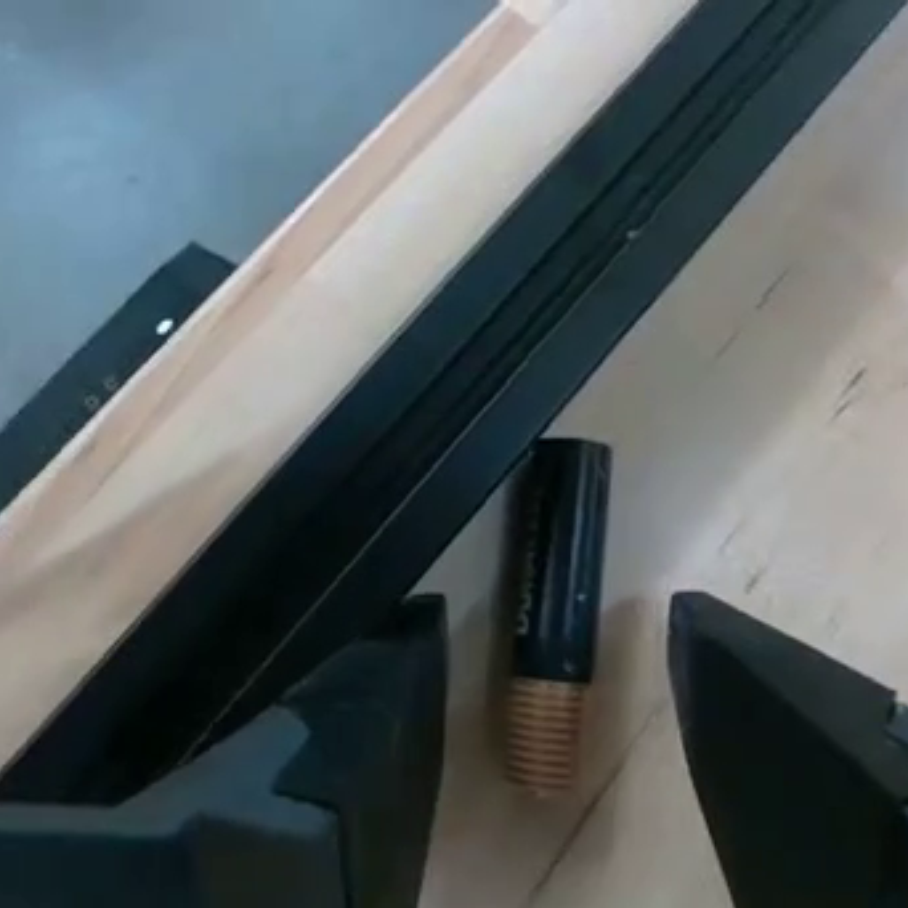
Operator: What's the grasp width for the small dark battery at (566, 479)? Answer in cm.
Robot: 1.1 cm
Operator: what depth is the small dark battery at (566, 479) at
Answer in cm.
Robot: 10.9 cm
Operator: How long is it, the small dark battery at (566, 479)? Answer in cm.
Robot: 4.4 cm
